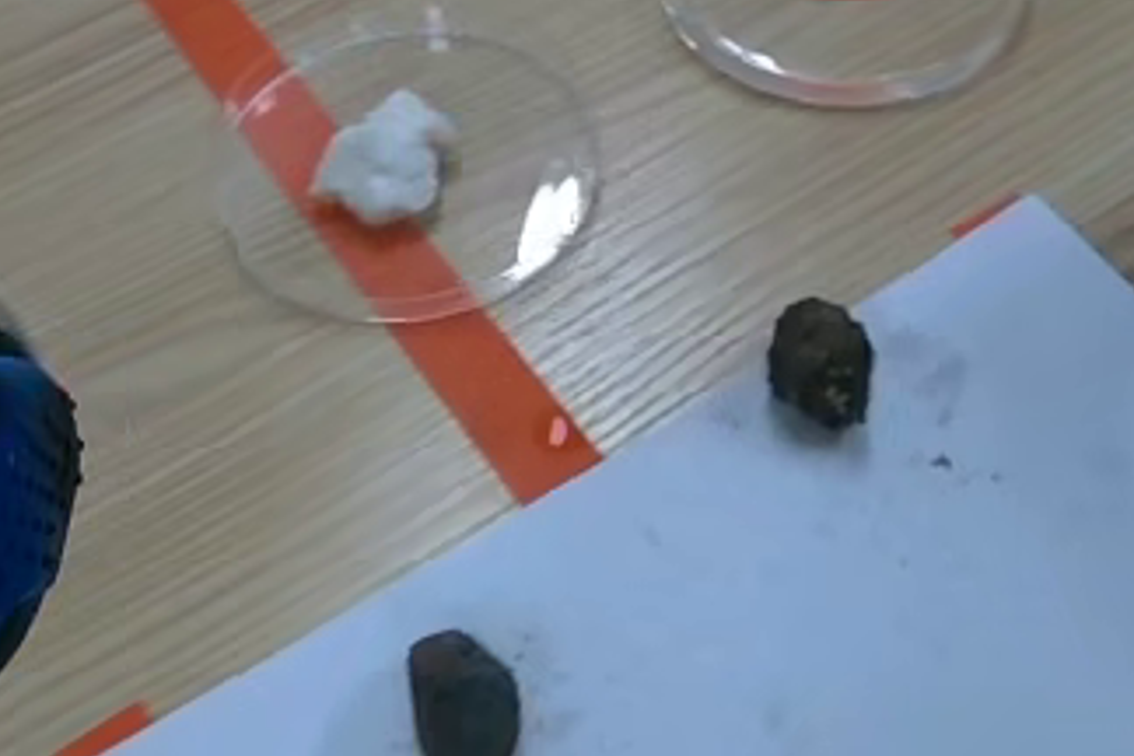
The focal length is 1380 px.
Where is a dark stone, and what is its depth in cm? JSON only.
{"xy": [467, 691], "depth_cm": 23.7}
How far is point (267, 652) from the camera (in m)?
0.264
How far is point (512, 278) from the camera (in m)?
0.309
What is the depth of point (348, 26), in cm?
35.7
